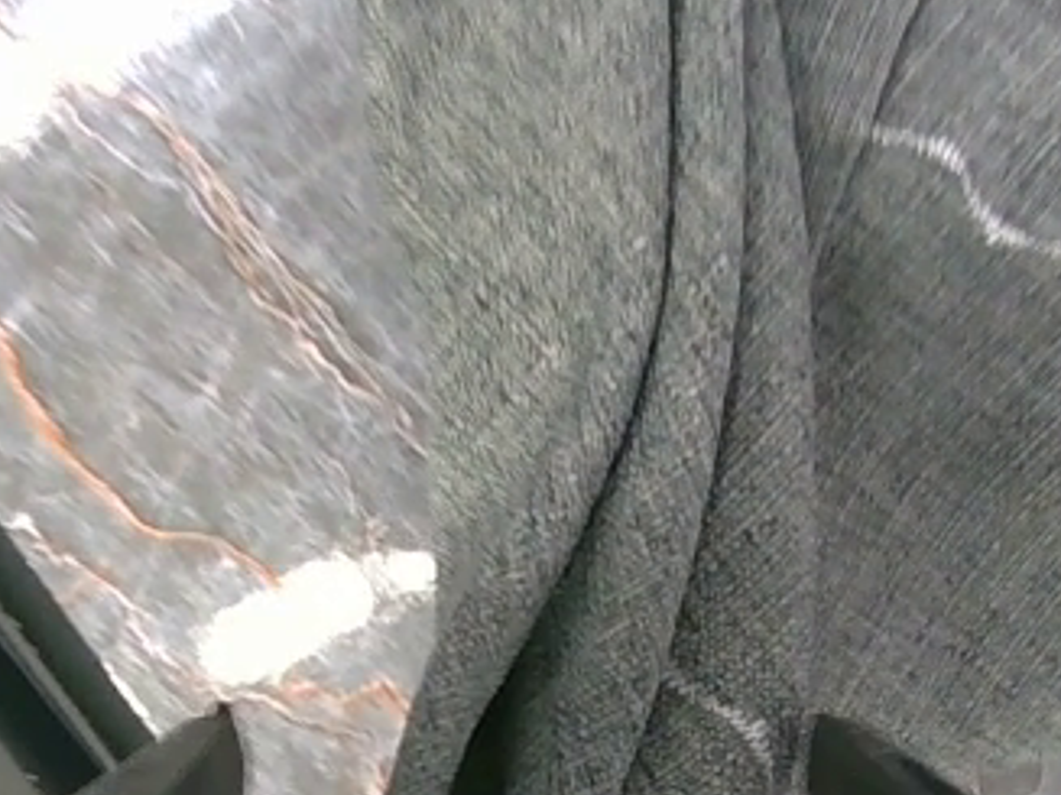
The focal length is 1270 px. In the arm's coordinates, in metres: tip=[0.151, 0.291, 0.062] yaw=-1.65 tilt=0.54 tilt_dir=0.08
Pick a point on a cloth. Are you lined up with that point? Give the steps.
Cloth: at (987, 232)
Spot straight below the gripper: (522, 745)
Offset right in the image ≈ 0.059 m
Offset up in the image ≈ 0.056 m
Image right, in the arm's axes = (cos(yaw), sin(yaw)) = (cos(-1.65), sin(-1.65)) = (-0.079, -0.997)
Image up, in the arm's axes = (-sin(yaw), cos(yaw)) = (0.997, -0.079)
Move = offset right × image right + offset up × image up = 0.059 × (-0.079, -0.997) + 0.056 × (0.997, -0.079) = (0.051, -0.063) m
Target = tip + move = (0.151, 0.291) + (0.051, -0.063) = (0.202, 0.228) m
Length of the move = √(0.051² + (-0.063)²) = 0.081 m
Lined up (within 0.02 m)? 0.081 ≥ 0.02, so no
